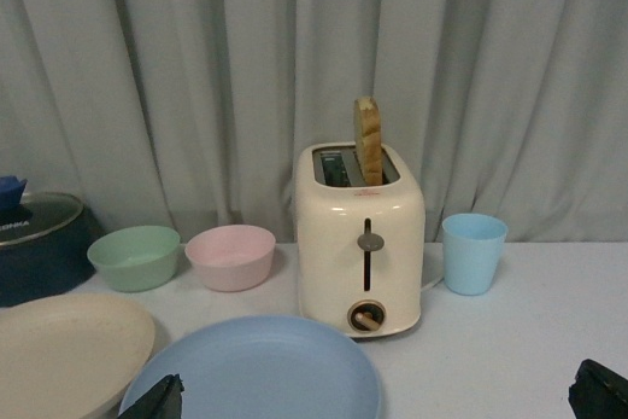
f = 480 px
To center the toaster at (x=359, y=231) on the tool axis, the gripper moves 0.028 m to the right and 0.123 m down.
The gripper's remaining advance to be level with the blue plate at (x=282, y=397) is 0.249 m.
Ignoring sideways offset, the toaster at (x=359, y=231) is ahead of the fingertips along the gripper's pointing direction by 0.330 m.
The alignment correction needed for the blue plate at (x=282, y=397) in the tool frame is 0.043 m to the left and 0.254 m down.
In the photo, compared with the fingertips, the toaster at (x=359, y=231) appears higher.
